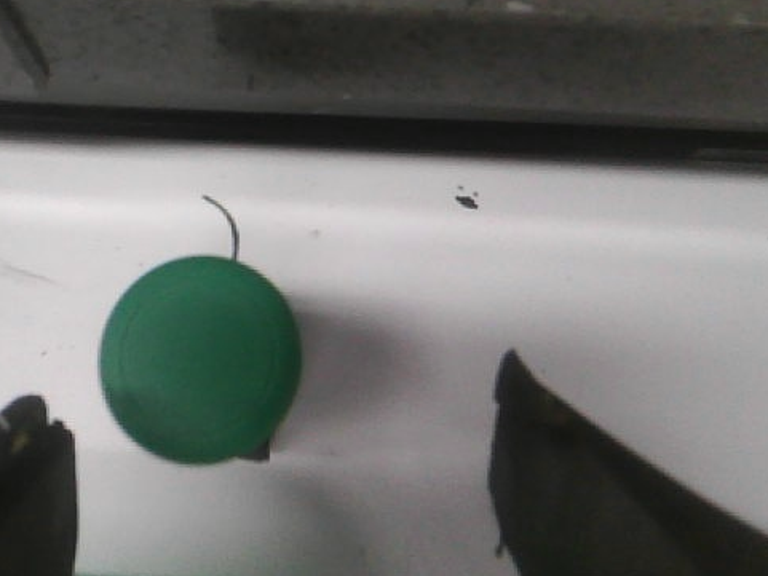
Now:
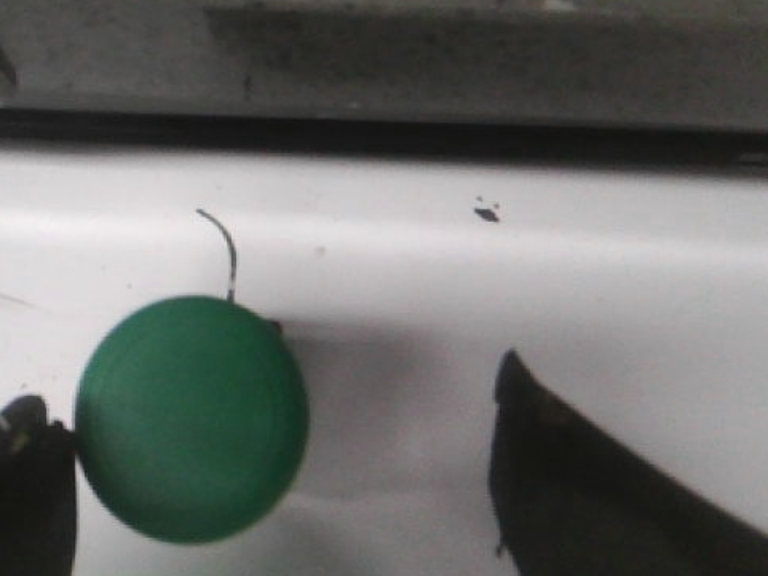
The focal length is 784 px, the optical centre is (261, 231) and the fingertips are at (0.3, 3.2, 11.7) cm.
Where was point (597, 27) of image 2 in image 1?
[551, 27]
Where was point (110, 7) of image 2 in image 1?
[138, 6]
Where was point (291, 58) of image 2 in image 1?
[291, 52]
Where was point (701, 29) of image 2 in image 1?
[640, 28]
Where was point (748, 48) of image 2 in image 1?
[680, 45]
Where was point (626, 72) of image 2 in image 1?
[580, 67]
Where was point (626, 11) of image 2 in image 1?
[576, 13]
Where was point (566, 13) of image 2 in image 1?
[524, 14]
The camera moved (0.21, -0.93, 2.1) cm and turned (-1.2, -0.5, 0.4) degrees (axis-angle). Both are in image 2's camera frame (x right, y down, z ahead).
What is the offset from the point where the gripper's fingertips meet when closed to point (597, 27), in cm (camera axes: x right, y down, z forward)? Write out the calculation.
Same point in image 1: (551, 27)
Lens distortion: small
With the camera's turn undone = (551, 27) rotated by (1.2, 0.5, -0.4) degrees = (559, 7)
Parallax in x = 559 - 597 = -38 px
Pixels from centre = 559 - 261 = 298 px
Depth = (focal length × move right - pixels from centre × move ahead) / parallax = (784 × 0.21 - 298 × 2.1) / (-38) = (164.64 - 625.8) / (-38) = -461.16 / (-38) = 12.1 cm
Right of the camera = (x - centre x) × depth / focal length = (597 - 261) × 12.1 / 784 = 5.2 cm
Down from the camera = (y - centre y) × depth / focal length = (27 - 231) × 12.1 / 784 = -3.1 cm
From the fingertips = (right, down, depth) - fingertips = (5.2, -3.1, 12.1) - (0.3, 3.2, 11.7) = (4.9, -6.3, 0.4) cm
Between the fingers? no
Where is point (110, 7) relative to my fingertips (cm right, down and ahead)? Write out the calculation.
Same point in image 1: (138, 6)
Lens distortion: small
With the camera's turn undone = (138, 6) rotated by (1.2, 0.5, -0.4) degrees = (143, -11)
Parallax in x = 143 - 110 = 33 px
Pixels from centre = 143 - 261 = -118 px
Depth = (focal length × move right - pixels from centre × move ahead) / parallax = (784 × 0.21 - (-118) × 2.1) / 33 = (164.64 - (-247.8)) / 33 = 412.44 / 33 = 12.5 cm
Right of the camera = (x - centre x) × depth / focal length = (110 - 261) × 12.5 / 784 = -2.4 cm
Down from the camera = (y - centre y) × depth / focal length = (7 - 231) × 12.5 / 784 = -3.6 cm
From the fingertips = (right, down, depth) - fingertips = (-2.4, -3.6, 12.5) - (0.3, 3.2, 11.7) = (-2.7, -6.8, 0.8) cm
Between the fingers? no
